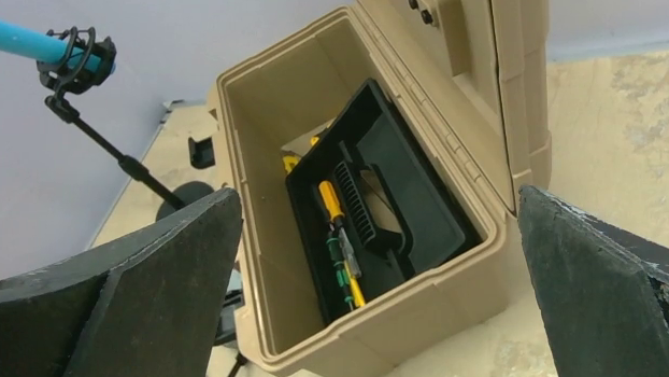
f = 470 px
Question: left or right for the tan toolbox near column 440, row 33
Answer: right

